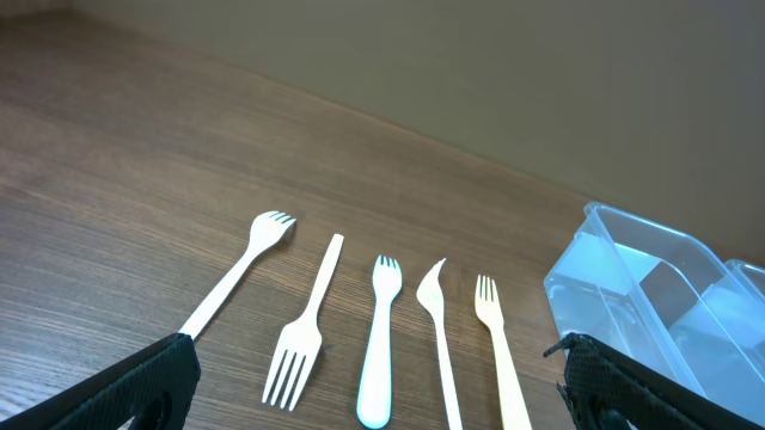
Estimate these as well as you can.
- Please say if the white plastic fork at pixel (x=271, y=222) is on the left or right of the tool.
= left
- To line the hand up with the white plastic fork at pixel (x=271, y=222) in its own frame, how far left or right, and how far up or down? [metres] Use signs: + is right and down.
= [-0.096, 0.081]
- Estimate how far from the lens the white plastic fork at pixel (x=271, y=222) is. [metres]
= 0.335
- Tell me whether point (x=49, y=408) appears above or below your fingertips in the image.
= below
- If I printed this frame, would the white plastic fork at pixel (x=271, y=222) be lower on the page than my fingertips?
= no
